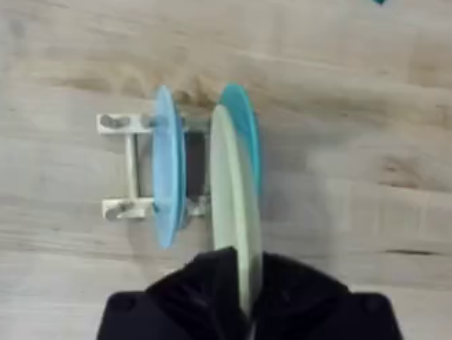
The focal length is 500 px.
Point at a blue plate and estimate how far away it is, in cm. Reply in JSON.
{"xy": [169, 139], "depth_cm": 33.6}
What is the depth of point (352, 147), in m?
0.446
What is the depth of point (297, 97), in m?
0.433
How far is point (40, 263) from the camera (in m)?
0.421
